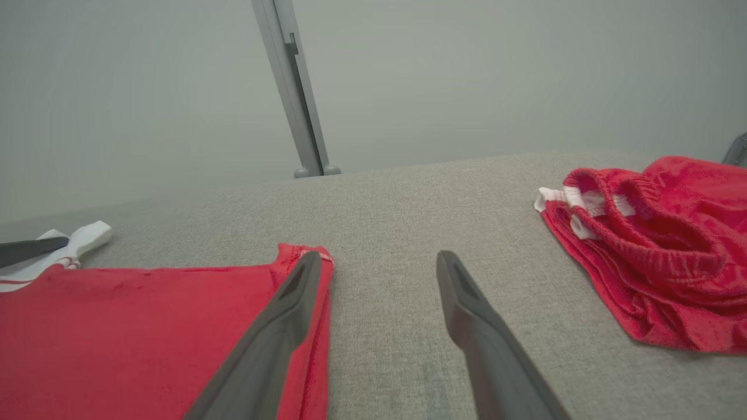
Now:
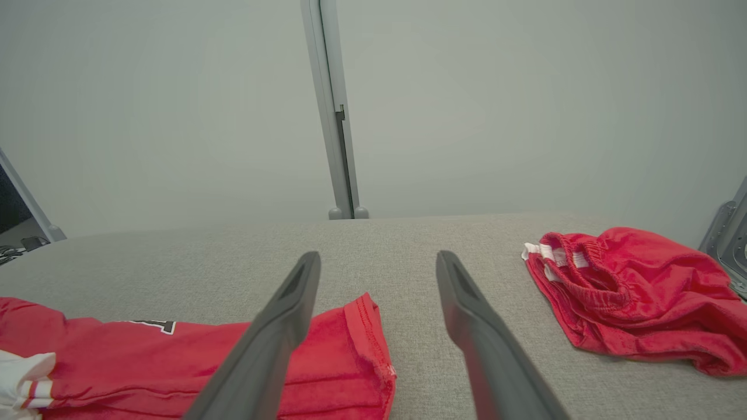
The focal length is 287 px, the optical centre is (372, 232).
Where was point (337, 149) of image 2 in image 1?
[294, 93]
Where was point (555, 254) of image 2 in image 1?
[585, 199]
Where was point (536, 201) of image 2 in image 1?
[532, 143]
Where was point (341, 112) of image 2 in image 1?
[292, 43]
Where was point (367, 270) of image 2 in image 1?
[322, 243]
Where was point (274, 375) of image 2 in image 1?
on the gripper
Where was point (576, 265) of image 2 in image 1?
[622, 213]
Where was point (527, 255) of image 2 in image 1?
[544, 205]
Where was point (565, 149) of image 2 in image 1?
[566, 76]
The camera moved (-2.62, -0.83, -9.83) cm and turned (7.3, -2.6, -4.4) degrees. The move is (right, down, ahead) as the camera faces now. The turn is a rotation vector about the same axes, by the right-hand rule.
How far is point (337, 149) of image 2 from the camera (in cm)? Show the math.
In image 1: (294, 93)
Lens distortion: small
Corrected for the turn = (294, 93) rotated by (-7.3, 2.6, 4.4) degrees = (320, 132)
Parallax in x = 320 - 337 = -17 px
Pixels from centre = 320 - 372 = -52 px
Depth = (focal length × move right - pixels from centre × move ahead) / parallax = (287 × (-2.62) - (-52) × (-9.83)) / (-17) = (-751.94 - 511.16) / (-17) = -1263.1 / (-17) = 74.3 cm
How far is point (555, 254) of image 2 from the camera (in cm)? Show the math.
In image 1: (585, 199)
Lens distortion: small
Corrected for the turn = (585, 199) rotated by (-7.3, 2.6, 4.4) degrees = (606, 253)
Parallax in x = 606 - 555 = 51 px
Pixels from centre = 606 - 372 = 234 px
Depth = (focal length × move right - pixels from centre × move ahead) / parallax = (287 × (-2.62) - 234 × (-9.83)) / 51 = (-751.94 - (-2300.22)) / 51 = 1548.28 / 51 = 30.4 cm
